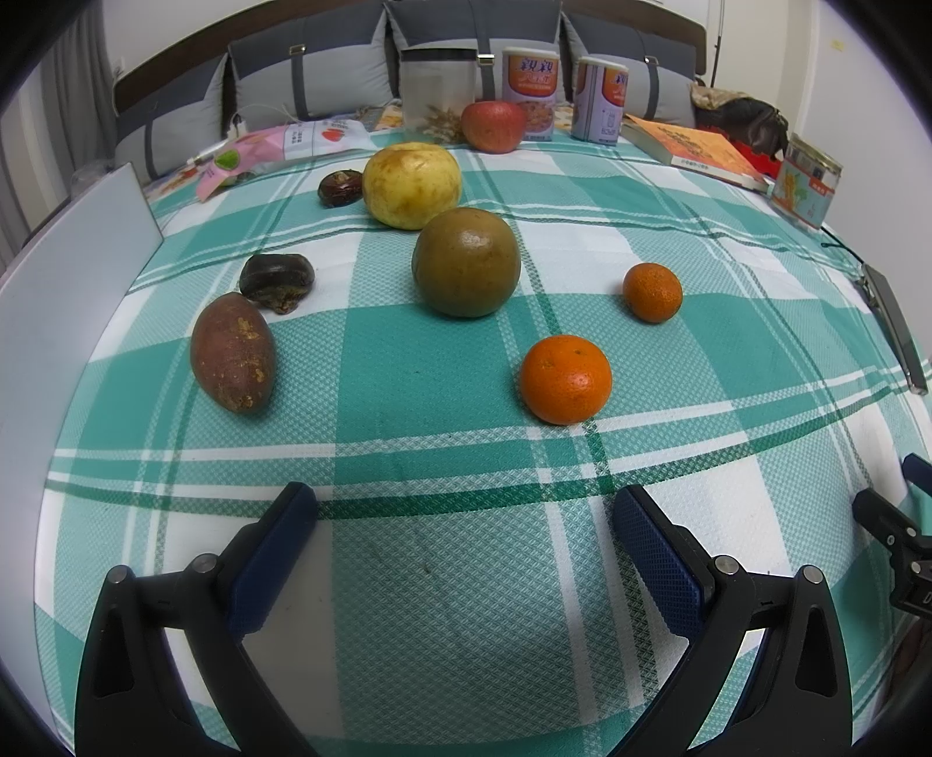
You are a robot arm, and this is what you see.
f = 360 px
To tow the yellow fruit located at (412, 182) over to the large orange located at (564, 371), which way should the robot drag it, left or right? Answer: right
If they were matching objects, which would take up more pixels in this wrist-camera shot, the red apple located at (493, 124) or the large orange located at (564, 371)? Answer: the large orange
Which way would a fan aimed from the large orange located at (564, 371) at the yellow fruit located at (412, 182) push the air, right or left as seen by the camera? Answer: left
Moving straight from the camera at a steady speed, which of the large orange located at (564, 371) or the red apple would be reached sooner? Answer: the large orange
